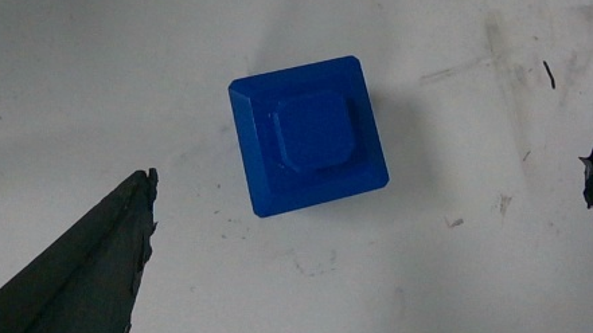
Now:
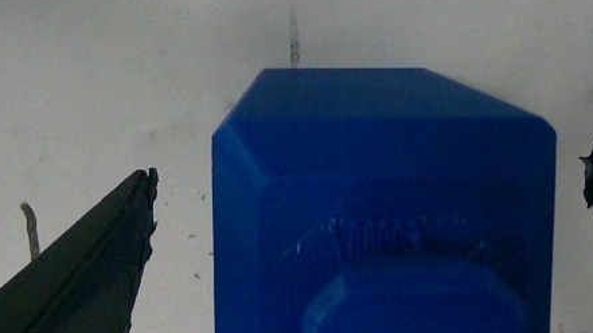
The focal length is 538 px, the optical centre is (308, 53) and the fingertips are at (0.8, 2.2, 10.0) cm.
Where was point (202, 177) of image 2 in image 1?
[216, 174]
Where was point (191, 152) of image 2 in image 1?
[207, 161]
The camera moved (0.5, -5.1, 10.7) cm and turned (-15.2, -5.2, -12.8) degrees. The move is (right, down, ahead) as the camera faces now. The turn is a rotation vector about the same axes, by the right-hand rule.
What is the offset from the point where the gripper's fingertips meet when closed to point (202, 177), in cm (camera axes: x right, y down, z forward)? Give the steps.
Match in image 1: (216, 174)
Lens distortion: small
Without the rotation = (216, 174) rotated by (15.2, 5.2, 12.8) degrees = (259, 13)
Shift in y = 13 - 177 = -164 px
Pixels from centre = 13 - 53 = -40 px
Depth = (focal length * move down - pixels from centre * move ahead) / shift = (538 * (-5.1) - (-40) * 10.7) / (-164) = (-2743.8 - (-428)) / (-164) = -2315.8 / (-164) = 14.1 cm
Right of the camera = (x - centre x) * depth / focal length = (202 - 308) * 14.1 / 538 = -2.8 cm
Down from the camera = (y - centre y) * depth / focal length = (177 - 53) * 14.1 / 538 = 3.2 cm
Offset = (right, down, depth) - fingertips = (-2.8, 3.2, 14.1) - (0.8, 2.2, 10.0) = (-3.6, 1.0, 4.1) cm
Between the fingers? no
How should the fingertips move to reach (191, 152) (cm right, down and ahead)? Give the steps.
Match in image 1: (207, 161)
Lens distortion: small
Without the rotation = (207, 161) rotated by (15.2, 5.2, 12.8) degrees = (253, -2)
Shift in y = -2 - 152 = -154 px
Pixels from centre = -2 - 53 = -55 px
Depth = (focal length * move down - pixels from centre * move ahead) / shift = (538 * (-5.1) - (-55) * 10.7) / (-154) = (-2743.8 - (-588.5)) / (-154) = -2155.3 / (-154) = 14.0 cm
Right of the camera = (x - centre x) * depth / focal length = (191 - 308) * 14.0 / 538 = -3.0 cm
Down from the camera = (y - centre y) * depth / focal length = (152 - 53) * 14.0 / 538 = 2.6 cm
Offset = (right, down, depth) - fingertips = (-3.0, 2.6, 14.0) - (0.8, 2.2, 10.0) = (-3.8, 0.4, 4.0) cm
Between the fingers? no
